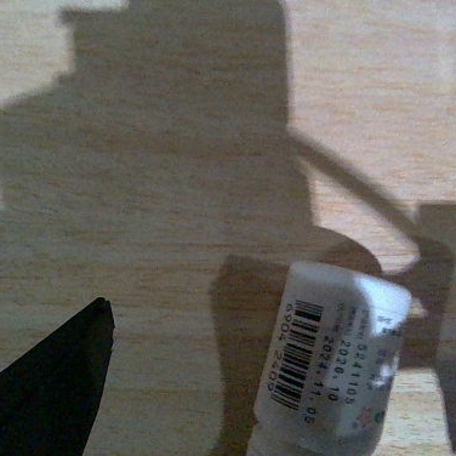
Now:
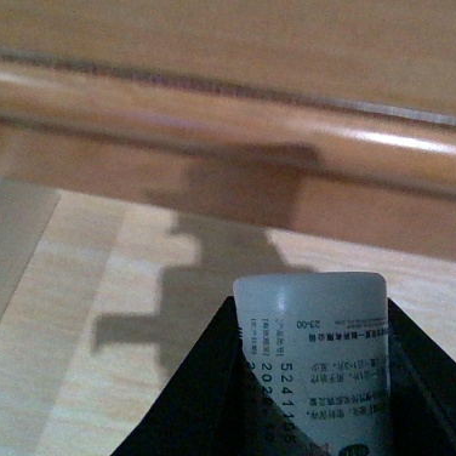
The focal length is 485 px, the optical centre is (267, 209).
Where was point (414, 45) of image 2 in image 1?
out of view
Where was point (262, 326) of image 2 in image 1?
moved
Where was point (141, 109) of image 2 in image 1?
out of view
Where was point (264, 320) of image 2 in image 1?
moved
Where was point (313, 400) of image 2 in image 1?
moved
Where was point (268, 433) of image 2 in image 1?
moved
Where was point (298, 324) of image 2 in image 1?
moved
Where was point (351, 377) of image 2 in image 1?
moved
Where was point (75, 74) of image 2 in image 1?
out of view
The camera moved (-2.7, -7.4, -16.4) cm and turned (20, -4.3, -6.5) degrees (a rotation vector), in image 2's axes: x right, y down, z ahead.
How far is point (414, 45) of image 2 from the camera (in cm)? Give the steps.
Match in image 1: out of view, so can't triangulate
Estimated depth ≈ 15.3 cm
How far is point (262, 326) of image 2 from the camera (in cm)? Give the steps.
Match in image 1: it moved, so can't triangulate
Estimated depth ≈ 8.3 cm
